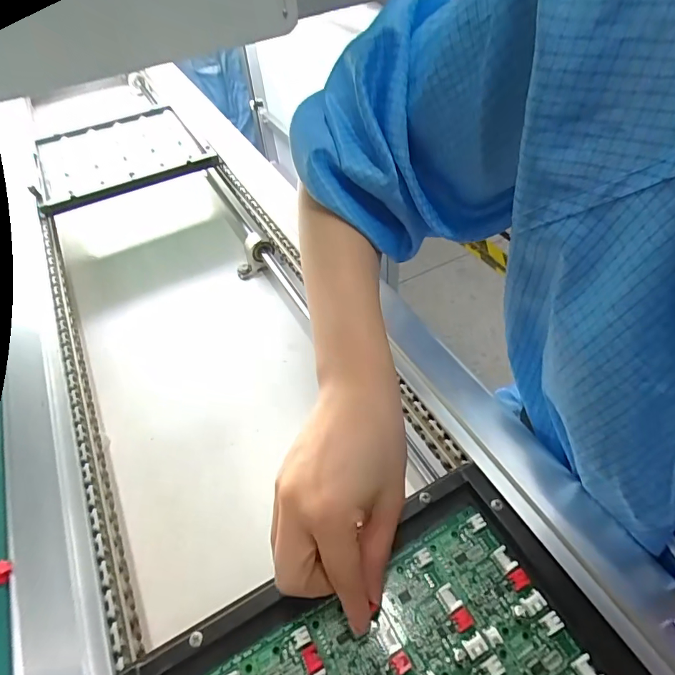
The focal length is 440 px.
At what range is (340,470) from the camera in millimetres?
213

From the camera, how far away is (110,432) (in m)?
0.427

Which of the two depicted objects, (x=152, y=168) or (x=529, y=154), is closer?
(x=529, y=154)

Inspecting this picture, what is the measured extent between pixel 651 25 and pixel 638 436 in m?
0.161

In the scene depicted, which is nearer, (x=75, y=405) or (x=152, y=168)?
(x=75, y=405)

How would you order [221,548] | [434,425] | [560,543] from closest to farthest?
1. [560,543]
2. [434,425]
3. [221,548]

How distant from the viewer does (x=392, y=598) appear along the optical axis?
24.9cm

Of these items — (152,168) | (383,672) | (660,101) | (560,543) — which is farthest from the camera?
(152,168)

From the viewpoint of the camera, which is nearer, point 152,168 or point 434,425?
point 434,425

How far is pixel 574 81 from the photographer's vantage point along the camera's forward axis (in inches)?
6.67

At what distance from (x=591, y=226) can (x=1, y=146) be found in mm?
890

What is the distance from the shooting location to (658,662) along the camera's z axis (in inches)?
8.71

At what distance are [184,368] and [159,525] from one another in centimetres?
16.1

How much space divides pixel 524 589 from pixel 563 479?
0.252 feet

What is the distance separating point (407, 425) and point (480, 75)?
253mm

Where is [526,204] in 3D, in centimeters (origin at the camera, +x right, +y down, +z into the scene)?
(8.7, -6.1, 20.4)

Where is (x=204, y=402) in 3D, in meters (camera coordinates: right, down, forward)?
(-0.135, 0.066, 0.452)

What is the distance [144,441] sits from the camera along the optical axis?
0.423 m

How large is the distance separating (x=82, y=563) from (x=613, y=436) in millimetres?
299

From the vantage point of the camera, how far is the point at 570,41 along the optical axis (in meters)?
0.164

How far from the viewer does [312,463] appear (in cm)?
21.9

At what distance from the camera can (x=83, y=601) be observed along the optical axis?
0.253 meters

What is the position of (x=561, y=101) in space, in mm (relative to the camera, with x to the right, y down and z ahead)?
(88, -93, 174)
